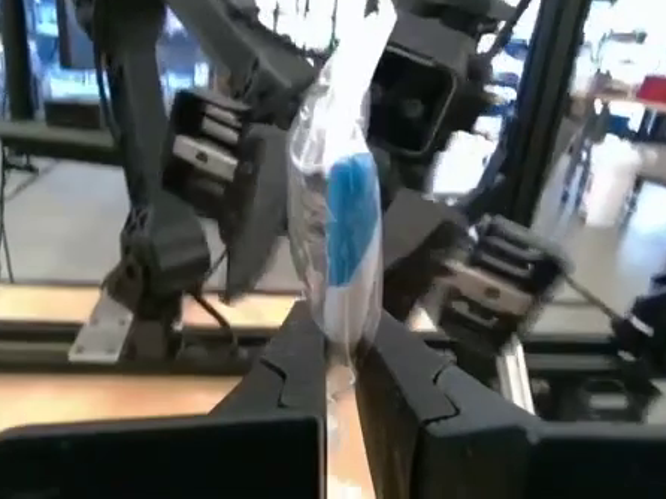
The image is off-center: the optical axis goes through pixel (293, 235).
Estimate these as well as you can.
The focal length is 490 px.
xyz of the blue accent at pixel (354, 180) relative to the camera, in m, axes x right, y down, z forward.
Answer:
0.010, -0.009, 0.077
